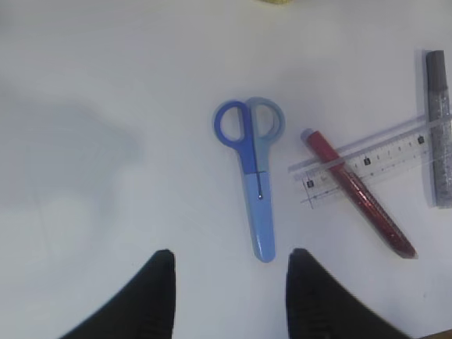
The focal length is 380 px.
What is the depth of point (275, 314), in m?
0.293
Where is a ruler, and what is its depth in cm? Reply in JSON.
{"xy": [389, 156], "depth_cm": 30.2}
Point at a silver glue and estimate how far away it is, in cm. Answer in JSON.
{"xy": [441, 129], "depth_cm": 31.3}
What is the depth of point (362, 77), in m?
0.308
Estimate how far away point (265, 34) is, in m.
0.291
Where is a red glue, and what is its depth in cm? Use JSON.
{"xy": [357, 196], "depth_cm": 29.6}
